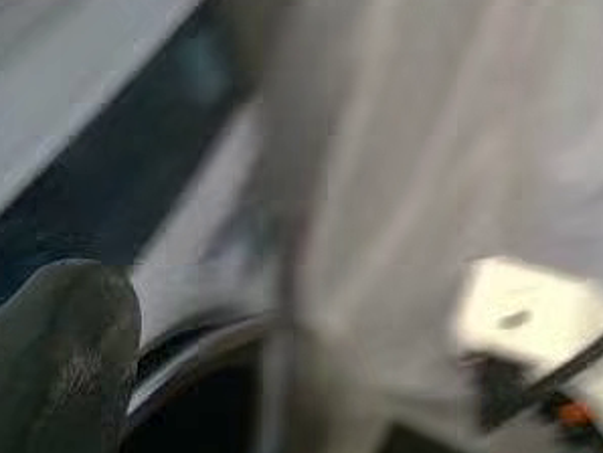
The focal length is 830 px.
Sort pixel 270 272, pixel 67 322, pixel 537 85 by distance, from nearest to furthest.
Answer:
pixel 67 322, pixel 537 85, pixel 270 272

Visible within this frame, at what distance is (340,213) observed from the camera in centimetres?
58.5

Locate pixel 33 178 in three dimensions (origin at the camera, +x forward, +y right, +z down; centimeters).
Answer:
(38.5, -12.4, -2.2)

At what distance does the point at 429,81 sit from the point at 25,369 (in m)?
0.436

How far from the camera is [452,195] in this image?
0.524 m

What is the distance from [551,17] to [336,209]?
0.731 feet

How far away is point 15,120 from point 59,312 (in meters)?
0.302

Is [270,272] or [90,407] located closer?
[90,407]

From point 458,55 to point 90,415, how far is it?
416mm

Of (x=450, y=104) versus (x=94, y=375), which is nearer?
(x=94, y=375)

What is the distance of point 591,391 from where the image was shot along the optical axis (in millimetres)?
256

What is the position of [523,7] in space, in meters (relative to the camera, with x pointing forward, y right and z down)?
(0.419, 0.114, -0.113)

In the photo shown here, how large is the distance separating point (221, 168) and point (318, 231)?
10.5 centimetres

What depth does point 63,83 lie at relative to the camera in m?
0.384

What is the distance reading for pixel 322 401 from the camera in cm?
82.5

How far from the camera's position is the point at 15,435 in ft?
0.213

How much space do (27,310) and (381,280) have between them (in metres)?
0.539

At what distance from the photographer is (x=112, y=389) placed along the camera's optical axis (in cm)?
9.0

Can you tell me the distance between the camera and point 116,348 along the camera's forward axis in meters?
0.089

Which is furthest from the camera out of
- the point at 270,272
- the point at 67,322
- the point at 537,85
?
the point at 270,272

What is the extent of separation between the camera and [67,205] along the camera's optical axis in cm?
41.2

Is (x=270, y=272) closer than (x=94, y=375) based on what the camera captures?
No

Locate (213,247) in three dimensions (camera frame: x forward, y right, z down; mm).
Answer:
(539, -57, 14)
